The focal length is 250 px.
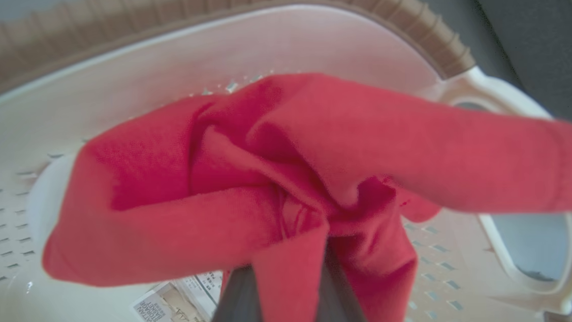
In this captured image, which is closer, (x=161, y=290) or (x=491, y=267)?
(x=491, y=267)

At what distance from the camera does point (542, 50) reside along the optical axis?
0.21m

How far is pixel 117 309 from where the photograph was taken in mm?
181

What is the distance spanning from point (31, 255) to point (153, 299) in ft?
0.29

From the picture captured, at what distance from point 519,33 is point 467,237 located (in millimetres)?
238

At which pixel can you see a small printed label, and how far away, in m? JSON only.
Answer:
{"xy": [179, 311], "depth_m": 0.193}

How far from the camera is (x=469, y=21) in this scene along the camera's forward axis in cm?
26.9

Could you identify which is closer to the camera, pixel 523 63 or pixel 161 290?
pixel 161 290

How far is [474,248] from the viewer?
0.369ft

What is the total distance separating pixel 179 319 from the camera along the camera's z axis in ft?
0.63

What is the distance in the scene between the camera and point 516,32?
0.741 ft

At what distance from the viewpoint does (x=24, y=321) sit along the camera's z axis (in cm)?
16.1

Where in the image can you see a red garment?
(271, 163)

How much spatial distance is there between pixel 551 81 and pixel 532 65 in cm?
2.3

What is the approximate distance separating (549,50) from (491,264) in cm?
23.4

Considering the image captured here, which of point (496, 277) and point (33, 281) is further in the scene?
point (33, 281)

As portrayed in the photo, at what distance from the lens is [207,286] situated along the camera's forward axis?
0.20 metres

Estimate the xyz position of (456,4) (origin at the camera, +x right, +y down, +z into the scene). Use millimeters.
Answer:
(193, -178, 269)

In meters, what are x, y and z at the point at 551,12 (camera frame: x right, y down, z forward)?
(0.226, -0.126, 0.191)
